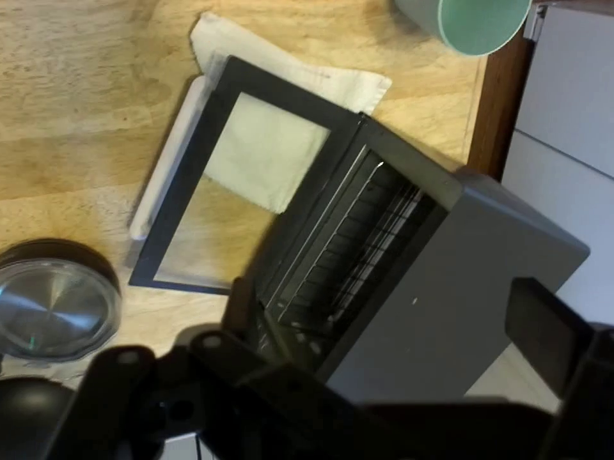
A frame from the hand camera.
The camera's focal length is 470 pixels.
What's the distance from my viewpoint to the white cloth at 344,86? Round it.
53 cm
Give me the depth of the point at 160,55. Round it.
47 cm
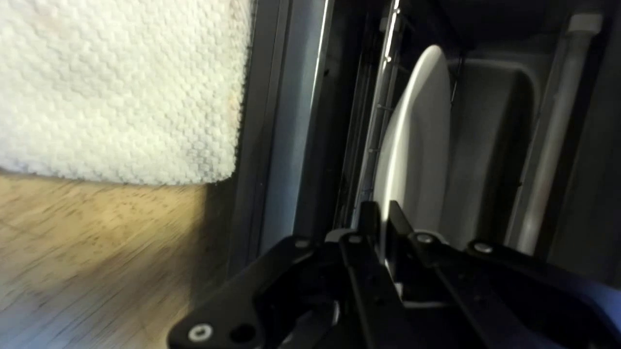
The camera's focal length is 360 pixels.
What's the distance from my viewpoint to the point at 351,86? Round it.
29 cm
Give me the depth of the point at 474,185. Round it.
39 cm
